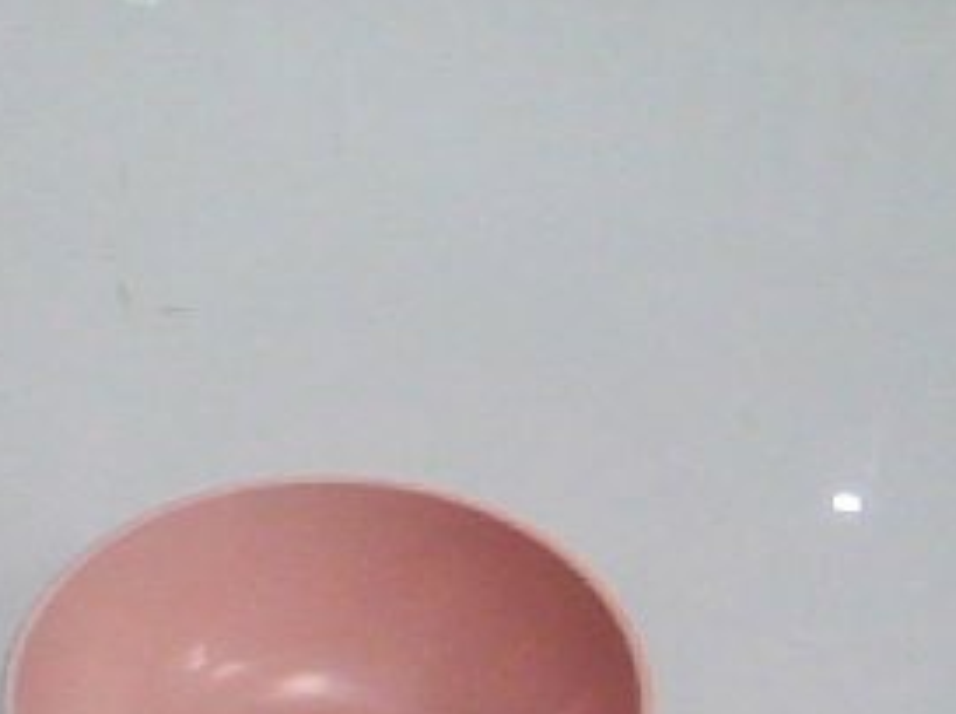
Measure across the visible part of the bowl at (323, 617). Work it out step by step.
Real span ≈ 13.0 cm
Edge pixels: (8, 668), (642, 668)
Span in the image = 642 - 8 = 634 px
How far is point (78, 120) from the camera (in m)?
0.712
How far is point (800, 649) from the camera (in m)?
0.447
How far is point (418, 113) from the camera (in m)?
0.717
